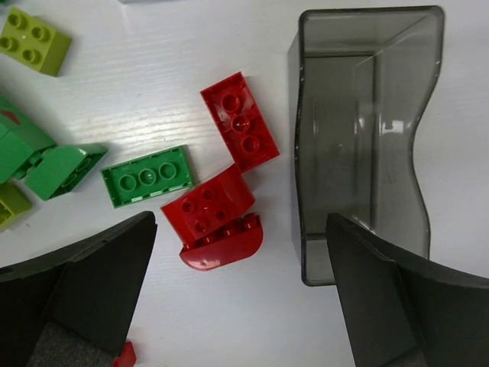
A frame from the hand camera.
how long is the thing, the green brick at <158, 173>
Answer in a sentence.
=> Based on the photo, the length of the green brick at <158, 173> is estimated at 6.4cm.
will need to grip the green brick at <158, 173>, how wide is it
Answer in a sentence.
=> The true width of the green brick at <158, 173> is 3.1cm.
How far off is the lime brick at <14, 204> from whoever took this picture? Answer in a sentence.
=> The image puts the lime brick at <14, 204> at a depth of 22.0cm.
